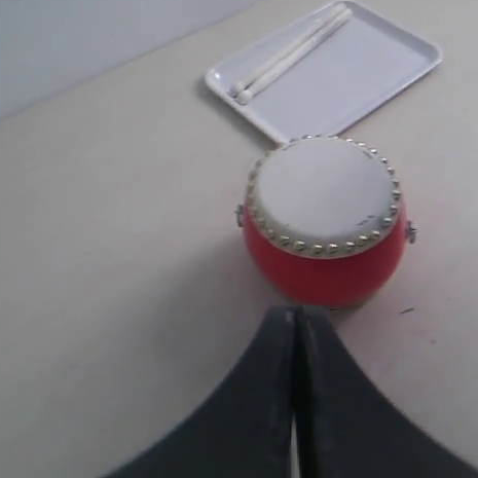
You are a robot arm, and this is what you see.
<question>Dragging both straight at the camera, does the pale drumstick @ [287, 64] reach it before the drum?</question>
<answer>No</answer>
<question>For someone facing the lens head-on, which arm, right or left, would have to reach across their body to touch the drum?</question>
<answer>Right</answer>
<question>Looking at this photo's reflection in a mirror, which side of the picture is the drum on, left or right?</question>
<answer>Left</answer>
<question>Which would a lidar pulse from the camera bounce back from sooner: the pale drumstick or the drum?</question>
<answer>The drum</answer>
<question>After a pan to centre the tray @ [373, 59] that goes twice as far as needed, on which side of centre does the tray @ [373, 59] end up, left or right?</question>
<answer>Left</answer>
<question>Using top-left origin pixel coordinates, which of the drum or the pale drumstick has the maximum vertical coordinate?</question>
<answer>The drum</answer>
